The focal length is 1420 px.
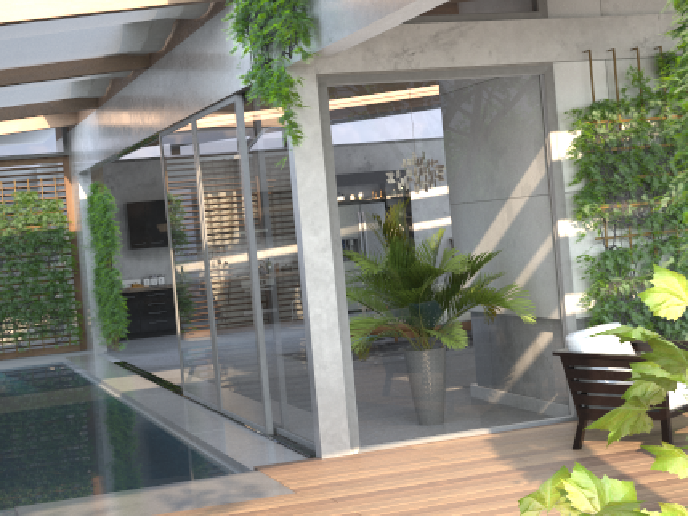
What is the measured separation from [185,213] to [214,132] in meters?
1.79

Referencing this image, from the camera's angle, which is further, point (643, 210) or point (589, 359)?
point (643, 210)

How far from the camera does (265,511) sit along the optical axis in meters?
8.22

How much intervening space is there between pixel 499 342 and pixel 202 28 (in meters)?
3.99

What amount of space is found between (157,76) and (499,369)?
229 inches

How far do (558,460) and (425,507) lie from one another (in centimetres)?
134

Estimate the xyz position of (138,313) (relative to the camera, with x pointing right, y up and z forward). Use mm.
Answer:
(-3420, -922, 24148)

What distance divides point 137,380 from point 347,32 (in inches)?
369

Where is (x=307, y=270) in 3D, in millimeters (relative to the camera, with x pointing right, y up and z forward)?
(-249, -82, 9832)

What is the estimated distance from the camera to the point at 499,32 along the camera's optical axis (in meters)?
10.3

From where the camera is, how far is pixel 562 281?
10.4m

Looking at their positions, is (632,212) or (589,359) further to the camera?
(632,212)

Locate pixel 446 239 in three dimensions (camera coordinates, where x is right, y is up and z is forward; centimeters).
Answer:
(74, 13, 1019)

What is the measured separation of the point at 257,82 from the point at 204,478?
110 inches

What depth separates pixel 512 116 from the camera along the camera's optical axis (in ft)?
33.9

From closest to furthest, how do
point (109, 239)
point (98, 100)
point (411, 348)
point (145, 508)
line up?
1. point (145, 508)
2. point (411, 348)
3. point (98, 100)
4. point (109, 239)

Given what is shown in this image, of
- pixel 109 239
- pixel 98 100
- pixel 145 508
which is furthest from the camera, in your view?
pixel 109 239

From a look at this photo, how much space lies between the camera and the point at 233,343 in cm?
1233

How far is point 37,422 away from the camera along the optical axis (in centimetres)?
1437

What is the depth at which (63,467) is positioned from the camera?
444 inches

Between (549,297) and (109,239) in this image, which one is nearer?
(549,297)

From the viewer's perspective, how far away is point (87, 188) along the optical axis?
21915 millimetres

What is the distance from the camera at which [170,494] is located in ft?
30.0
